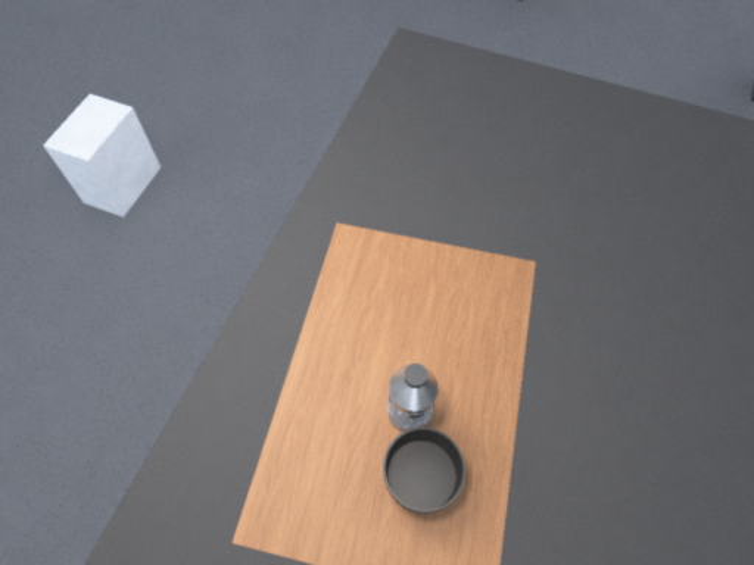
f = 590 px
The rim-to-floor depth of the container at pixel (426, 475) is 45 millimeters.
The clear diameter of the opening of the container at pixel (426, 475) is 106 millimeters.
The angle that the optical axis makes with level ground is 60°.
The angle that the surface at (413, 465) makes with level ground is 0°.
